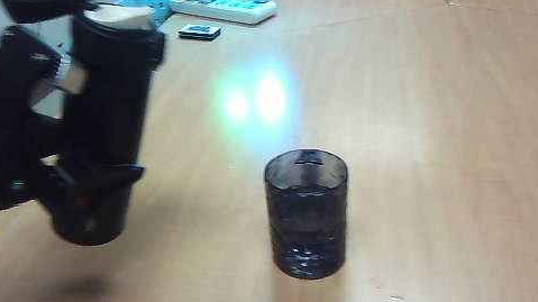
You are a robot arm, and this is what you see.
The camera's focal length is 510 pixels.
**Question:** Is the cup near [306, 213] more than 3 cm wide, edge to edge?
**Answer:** yes

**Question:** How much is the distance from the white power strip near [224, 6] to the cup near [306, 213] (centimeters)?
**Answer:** About 90.2 cm, straight-line.

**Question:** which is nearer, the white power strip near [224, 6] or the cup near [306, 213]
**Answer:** The cup is closer to the camera.

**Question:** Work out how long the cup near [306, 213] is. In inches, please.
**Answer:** Estimated 4.8 in.

